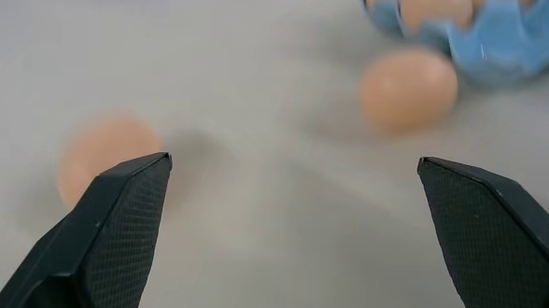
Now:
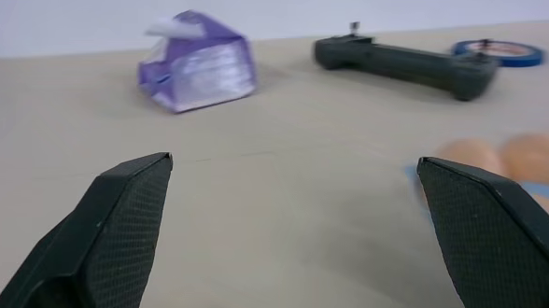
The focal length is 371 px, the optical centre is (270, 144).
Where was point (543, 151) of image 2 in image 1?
out of view
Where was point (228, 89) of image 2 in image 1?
out of view
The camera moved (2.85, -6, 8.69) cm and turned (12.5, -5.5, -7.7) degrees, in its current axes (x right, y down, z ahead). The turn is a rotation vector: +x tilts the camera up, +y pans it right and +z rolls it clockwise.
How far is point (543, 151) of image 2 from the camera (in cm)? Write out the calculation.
Same point in image 1: out of view, so can't triangulate
Depth by eye ≈ 18.5 cm
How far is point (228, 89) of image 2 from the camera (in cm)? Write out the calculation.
Same point in image 1: out of view, so can't triangulate
Depth by eye ≈ 40.7 cm
